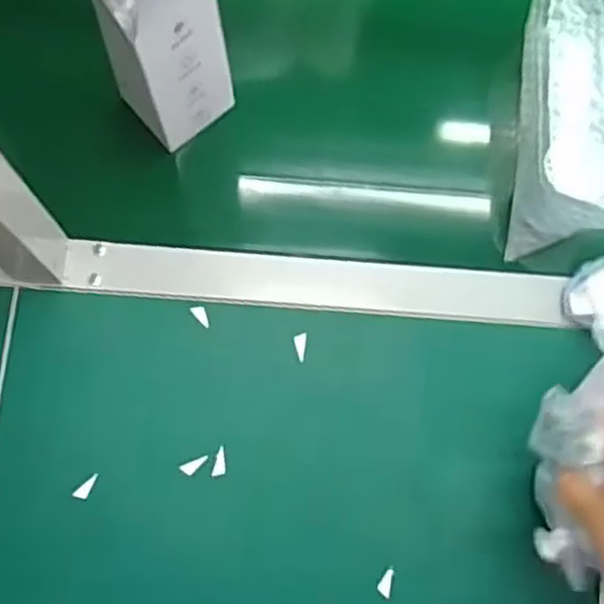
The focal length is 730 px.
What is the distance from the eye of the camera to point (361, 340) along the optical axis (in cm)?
58.7

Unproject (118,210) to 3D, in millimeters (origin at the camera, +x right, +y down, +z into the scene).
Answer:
(-196, -96, 780)

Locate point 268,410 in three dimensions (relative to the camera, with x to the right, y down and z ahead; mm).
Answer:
(-27, 88, 587)

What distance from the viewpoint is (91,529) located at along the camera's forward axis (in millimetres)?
552

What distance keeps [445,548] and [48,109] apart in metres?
0.554

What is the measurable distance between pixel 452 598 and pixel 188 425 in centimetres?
23.8

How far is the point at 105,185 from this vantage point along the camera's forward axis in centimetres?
77.1

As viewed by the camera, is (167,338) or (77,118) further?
(77,118)

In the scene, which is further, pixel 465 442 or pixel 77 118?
pixel 77 118

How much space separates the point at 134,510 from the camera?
56.2cm

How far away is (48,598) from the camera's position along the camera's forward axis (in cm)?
53.4

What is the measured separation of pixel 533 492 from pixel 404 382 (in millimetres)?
125

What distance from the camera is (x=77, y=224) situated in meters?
0.774

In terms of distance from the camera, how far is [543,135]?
0.564 meters

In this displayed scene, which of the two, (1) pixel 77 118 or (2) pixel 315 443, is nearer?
(2) pixel 315 443

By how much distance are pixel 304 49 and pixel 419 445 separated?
55.7cm

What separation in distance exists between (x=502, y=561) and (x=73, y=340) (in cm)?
36.1

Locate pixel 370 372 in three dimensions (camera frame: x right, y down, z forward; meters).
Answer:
(0.054, 0.057, 0.584)

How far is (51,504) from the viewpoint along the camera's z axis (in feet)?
1.793

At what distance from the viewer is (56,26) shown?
27.84 inches

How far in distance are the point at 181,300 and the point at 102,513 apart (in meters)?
0.175
